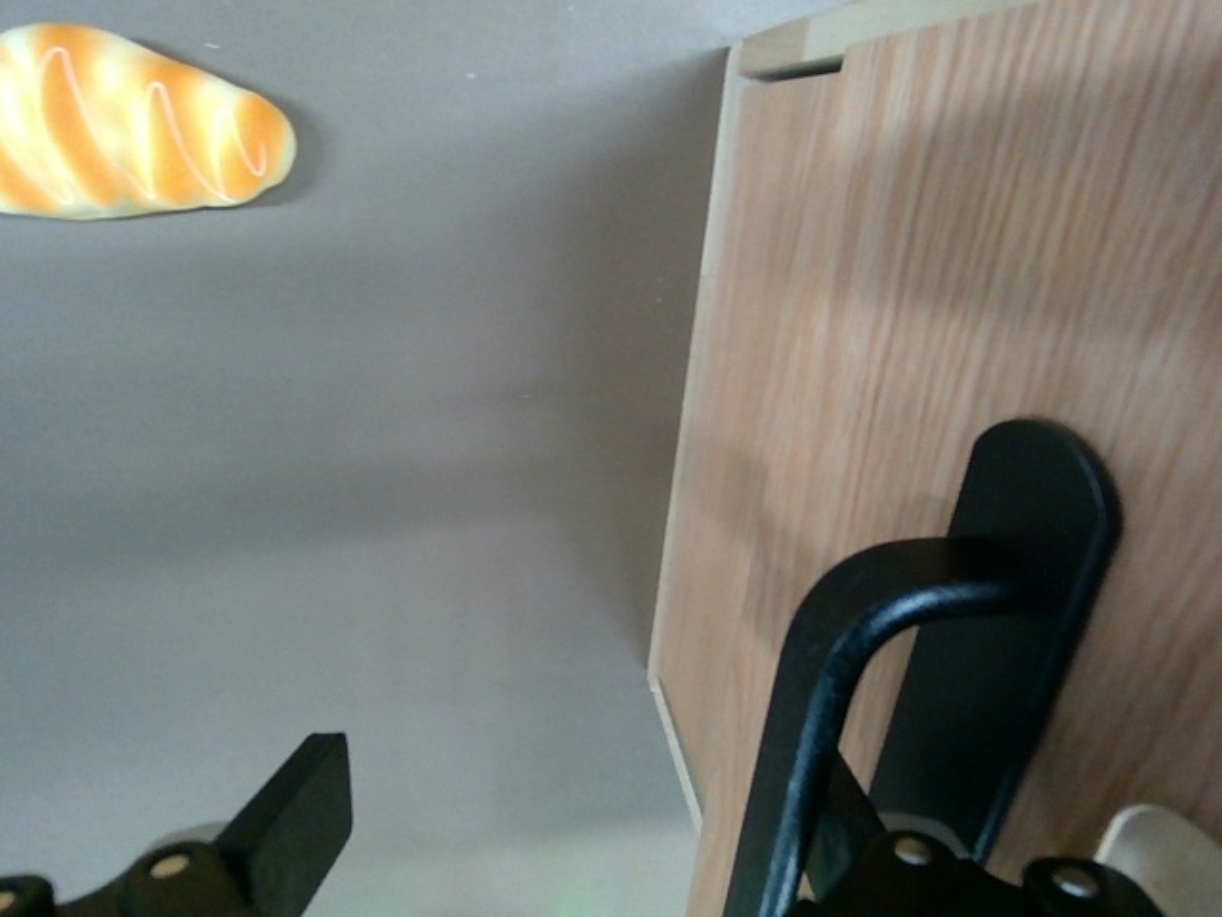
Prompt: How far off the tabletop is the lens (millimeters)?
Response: 346 mm

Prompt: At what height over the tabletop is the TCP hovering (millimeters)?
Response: 219 mm

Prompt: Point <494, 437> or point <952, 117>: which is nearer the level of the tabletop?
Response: point <494, 437>

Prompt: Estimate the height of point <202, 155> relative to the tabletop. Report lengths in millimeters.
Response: 30 mm

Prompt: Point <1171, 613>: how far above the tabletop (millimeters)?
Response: 272 mm

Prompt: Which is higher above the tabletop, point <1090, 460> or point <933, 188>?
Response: point <1090, 460>

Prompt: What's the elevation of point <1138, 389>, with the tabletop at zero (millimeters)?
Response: 252 mm

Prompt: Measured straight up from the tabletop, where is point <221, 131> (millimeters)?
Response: 28 mm

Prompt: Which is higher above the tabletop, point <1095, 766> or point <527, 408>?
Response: point <1095, 766>

